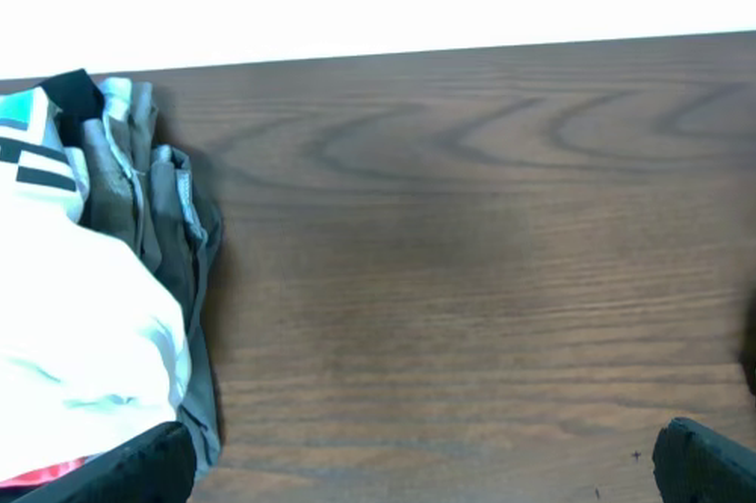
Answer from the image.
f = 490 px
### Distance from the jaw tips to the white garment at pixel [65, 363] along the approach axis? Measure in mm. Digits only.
111

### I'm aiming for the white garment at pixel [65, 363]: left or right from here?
left

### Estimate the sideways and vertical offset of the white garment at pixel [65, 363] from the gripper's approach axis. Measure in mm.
left 165 and down 64

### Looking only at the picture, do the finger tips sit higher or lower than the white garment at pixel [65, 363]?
lower

